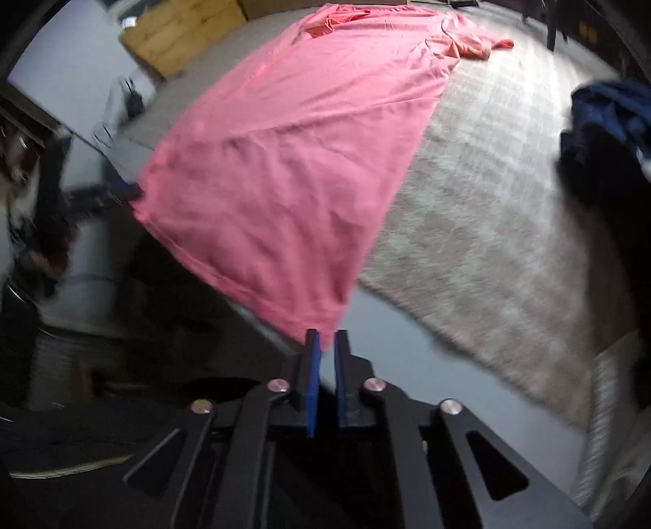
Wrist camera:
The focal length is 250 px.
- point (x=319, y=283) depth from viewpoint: 0.185 meters.
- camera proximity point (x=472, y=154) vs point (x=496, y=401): Point (x=496, y=401).
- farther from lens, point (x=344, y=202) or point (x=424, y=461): Point (x=344, y=202).
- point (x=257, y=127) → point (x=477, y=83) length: 0.302 meters.
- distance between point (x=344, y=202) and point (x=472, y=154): 0.144 meters.
